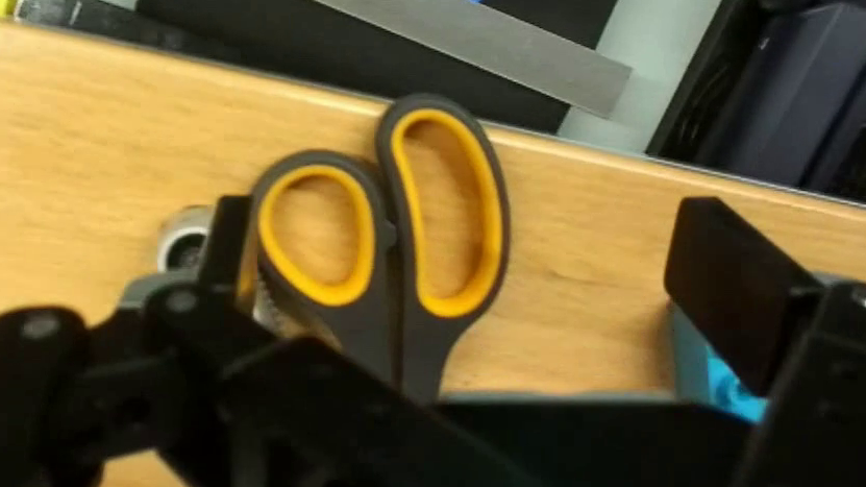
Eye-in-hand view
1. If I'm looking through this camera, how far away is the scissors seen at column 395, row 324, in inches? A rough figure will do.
9
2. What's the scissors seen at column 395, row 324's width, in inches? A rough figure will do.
3
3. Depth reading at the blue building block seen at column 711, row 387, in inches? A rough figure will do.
10
